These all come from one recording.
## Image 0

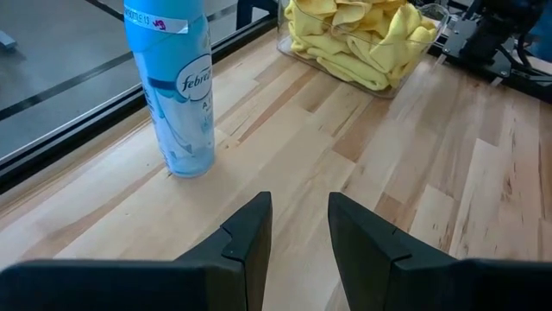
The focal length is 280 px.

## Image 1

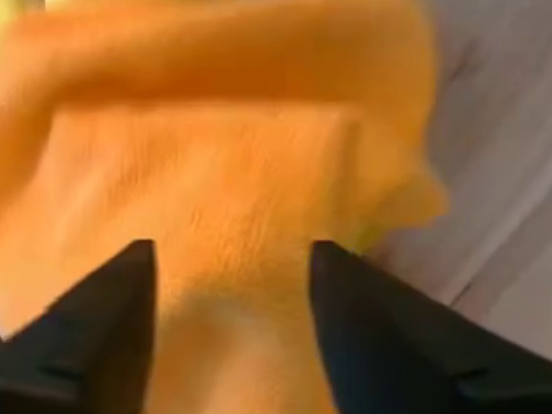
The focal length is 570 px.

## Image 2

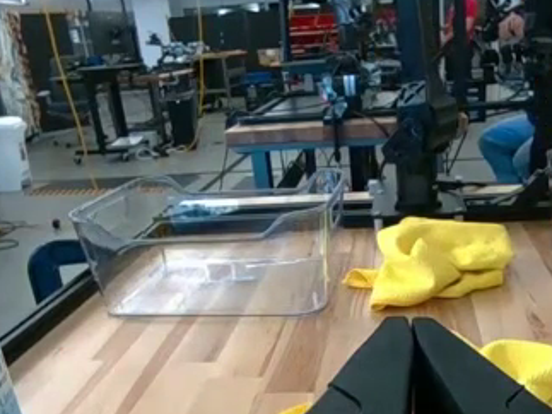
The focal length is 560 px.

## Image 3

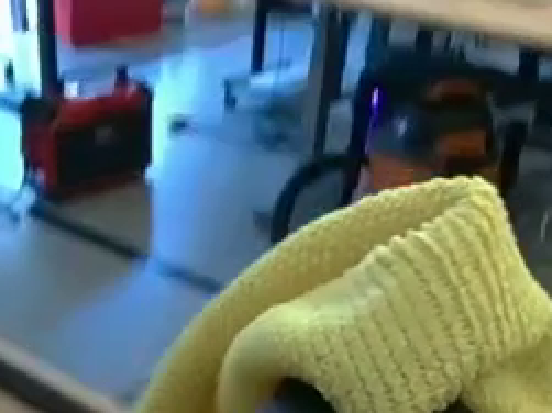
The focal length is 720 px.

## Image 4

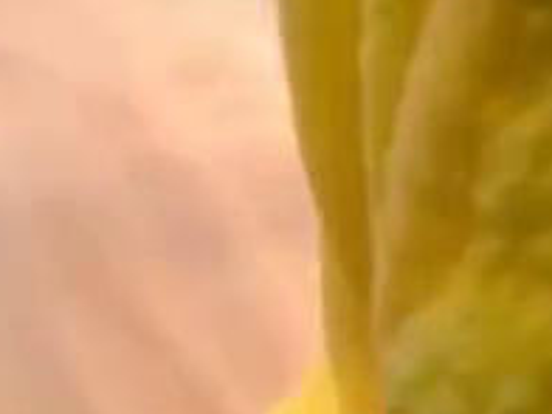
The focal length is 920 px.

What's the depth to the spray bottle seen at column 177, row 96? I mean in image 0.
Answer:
~22.5 cm
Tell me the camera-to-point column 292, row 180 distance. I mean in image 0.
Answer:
~33.3 cm
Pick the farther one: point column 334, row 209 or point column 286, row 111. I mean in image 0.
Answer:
point column 286, row 111
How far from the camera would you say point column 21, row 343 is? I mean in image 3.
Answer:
~199.7 cm
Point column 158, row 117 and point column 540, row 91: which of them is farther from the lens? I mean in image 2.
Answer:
point column 158, row 117
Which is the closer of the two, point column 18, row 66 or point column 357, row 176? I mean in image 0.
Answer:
point column 357, row 176
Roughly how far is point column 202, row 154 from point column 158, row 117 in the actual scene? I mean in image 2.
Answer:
~46.1 cm
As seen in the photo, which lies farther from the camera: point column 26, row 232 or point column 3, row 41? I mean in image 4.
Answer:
point column 3, row 41
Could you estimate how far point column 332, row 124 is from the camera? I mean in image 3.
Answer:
~338.8 cm
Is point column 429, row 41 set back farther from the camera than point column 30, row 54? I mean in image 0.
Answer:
no
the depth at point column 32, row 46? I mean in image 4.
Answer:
~50.1 cm
